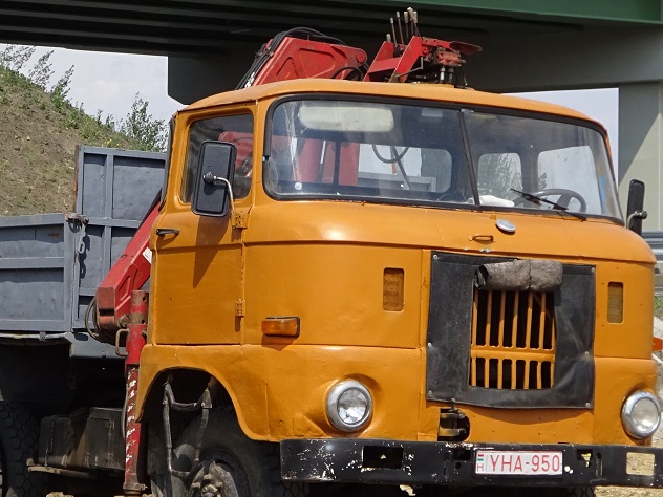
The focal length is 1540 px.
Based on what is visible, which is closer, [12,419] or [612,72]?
[12,419]

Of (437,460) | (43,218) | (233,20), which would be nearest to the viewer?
(437,460)

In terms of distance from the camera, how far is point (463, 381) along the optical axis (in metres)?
7.77

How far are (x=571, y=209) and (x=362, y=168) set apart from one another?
127 centimetres

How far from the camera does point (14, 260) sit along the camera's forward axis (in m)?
9.86

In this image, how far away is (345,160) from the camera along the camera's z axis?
810cm

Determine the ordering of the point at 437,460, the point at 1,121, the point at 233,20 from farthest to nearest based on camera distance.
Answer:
1. the point at 233,20
2. the point at 1,121
3. the point at 437,460

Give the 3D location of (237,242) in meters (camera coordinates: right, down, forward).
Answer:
(-0.49, -0.03, 8.09)

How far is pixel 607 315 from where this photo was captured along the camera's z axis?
8199 millimetres

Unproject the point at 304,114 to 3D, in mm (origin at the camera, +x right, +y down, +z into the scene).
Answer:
(-141, -703, 8132)

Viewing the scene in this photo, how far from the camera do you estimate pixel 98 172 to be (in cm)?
971

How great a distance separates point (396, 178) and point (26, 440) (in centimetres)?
357

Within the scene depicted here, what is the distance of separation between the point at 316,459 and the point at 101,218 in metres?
2.82

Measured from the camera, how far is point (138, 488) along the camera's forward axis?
8.77m

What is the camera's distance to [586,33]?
3630 centimetres

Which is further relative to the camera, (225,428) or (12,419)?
(12,419)

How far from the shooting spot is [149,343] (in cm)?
875

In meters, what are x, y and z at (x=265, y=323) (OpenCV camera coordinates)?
(-0.33, 0.38, 7.76)

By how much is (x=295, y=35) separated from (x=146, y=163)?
125 centimetres

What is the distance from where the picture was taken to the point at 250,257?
7986 mm

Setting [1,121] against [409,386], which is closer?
[409,386]

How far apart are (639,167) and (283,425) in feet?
100

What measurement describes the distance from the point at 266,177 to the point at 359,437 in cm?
147
